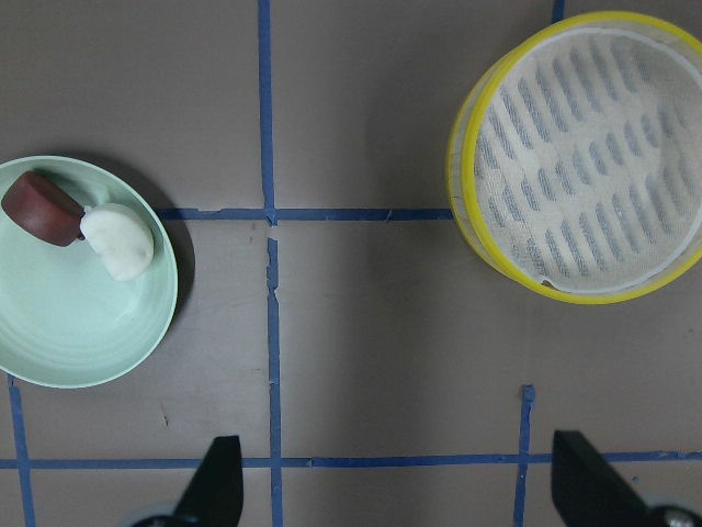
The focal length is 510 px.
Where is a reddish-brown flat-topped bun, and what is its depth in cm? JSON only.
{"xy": [35, 203], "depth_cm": 40.5}
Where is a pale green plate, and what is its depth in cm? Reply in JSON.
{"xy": [77, 328], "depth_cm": 46.3}
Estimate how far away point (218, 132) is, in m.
0.439
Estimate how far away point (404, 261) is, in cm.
46.3
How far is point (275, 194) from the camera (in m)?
0.450
